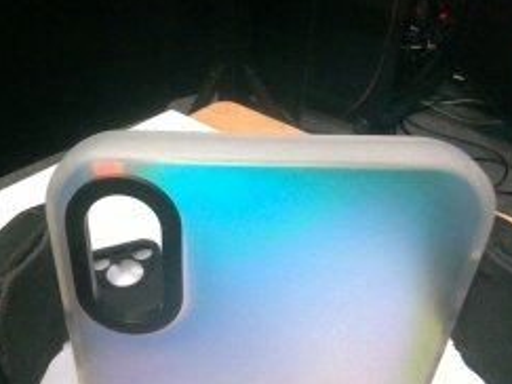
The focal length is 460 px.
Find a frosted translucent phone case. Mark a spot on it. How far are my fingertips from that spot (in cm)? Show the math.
Where the fingertips would meet: at (241, 228), depth ≈ 11.2 cm
Frosted translucent phone case: at (266, 266), depth ≈ 7.2 cm
Forward = object depth - fingertip depth = 7.2 - 11.2 = -4.0 cm
Right of the fingertips ≈ 0.1 cm
Down from the fingertips ≈ 0.4 cm
Straight-line distance = sqrt(forward^2 + right^2 + down^2) = sqrt((-4.0)^2 + 0.1^2 + 0.4^2) = 4.0 cm
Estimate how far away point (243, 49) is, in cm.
151.6
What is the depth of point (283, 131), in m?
0.58
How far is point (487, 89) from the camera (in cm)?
167.2
